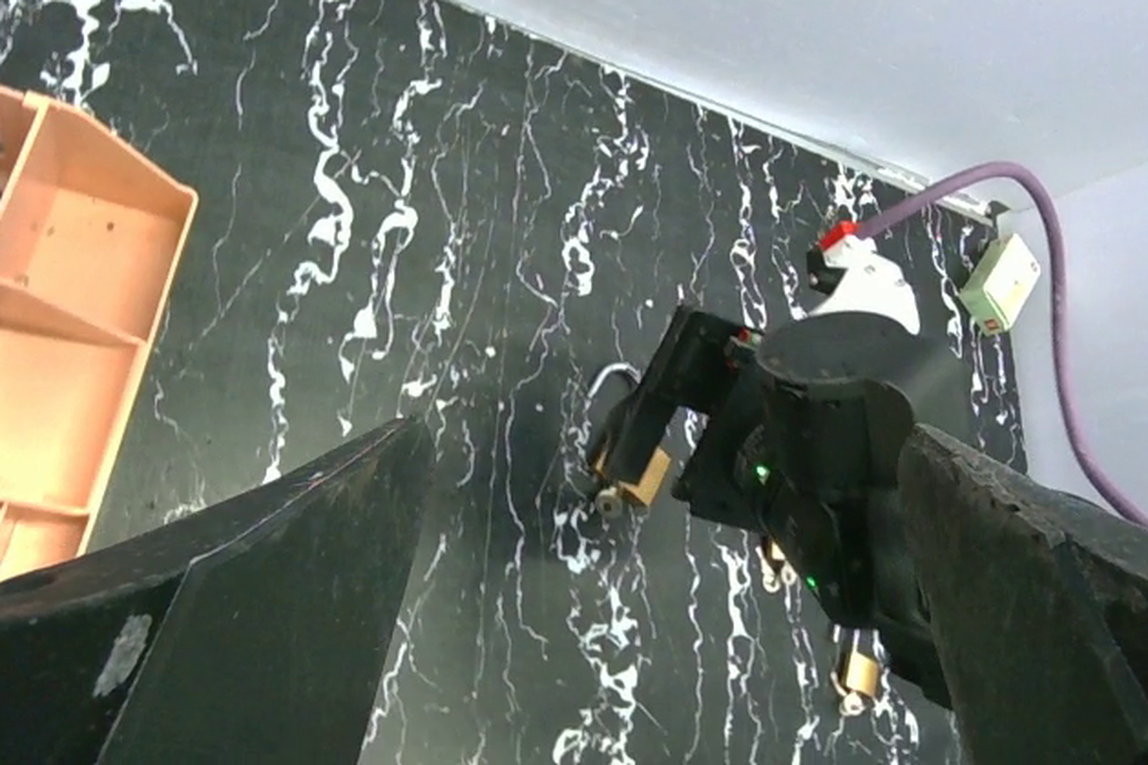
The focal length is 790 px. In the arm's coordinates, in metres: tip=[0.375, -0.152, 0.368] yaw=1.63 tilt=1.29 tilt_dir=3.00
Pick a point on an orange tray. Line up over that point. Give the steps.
Orange tray: at (39, 318)
Where the gripper would land: (284, 552)
Gap right in the image: about -0.124 m
Gap up in the image: about 0.089 m
Image right, in the arm's axes = (cos(yaw), sin(yaw)) = (cos(1.63), sin(1.63)) = (-0.059, 0.998)
Image up, in the arm's axes = (-sin(yaw), cos(yaw)) = (-0.998, -0.059)
Move = gap right * image right + gap up * image up = -0.124 * (-0.059, 0.998) + 0.089 * (-0.998, -0.059) = (-0.082, -0.129) m
Target = tip + move = (0.375, -0.152) + (-0.082, -0.129) = (0.293, -0.281) m
Length of the move = sqrt((-0.082)^2 + (-0.129)^2) = 0.153 m
Already lined up (within 0.02 m)? 0.153 >= 0.02, so no
